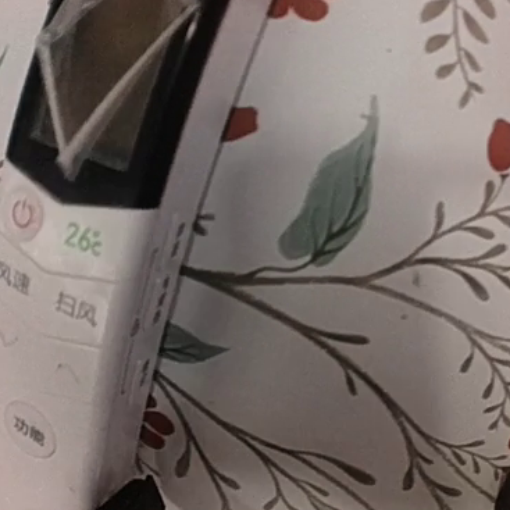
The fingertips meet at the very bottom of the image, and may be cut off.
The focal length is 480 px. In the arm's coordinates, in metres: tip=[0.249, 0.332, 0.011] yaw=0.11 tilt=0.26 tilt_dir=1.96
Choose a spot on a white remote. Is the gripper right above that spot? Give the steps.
White remote: pixel (86, 250)
Going straight down, the gripper lands at: (328, 495)
Gap right in the picture ≈ -0.032 m
Gap up in the picture ≈ 0.060 m
Picture right, in the arm's axes = (cos(yaw), sin(yaw)) = (cos(0.11), sin(0.11)) = (0.994, 0.110)
Picture up, in the arm's axes = (-sin(yaw), cos(yaw)) = (-0.110, 0.994)
Move = gap right × picture right + gap up × picture up = -0.032 × (0.994, 0.110) + 0.060 × (-0.110, 0.994) = (-0.038, 0.056) m
Goal = tip + move = (0.249, 0.332) + (-0.038, 0.056) = (0.211, 0.388) m
Distance to move = √((-0.038)² + 0.056²) = 0.068 m
Lined up (within 0.02 m)? 0.068 ≥ 0.02, so no
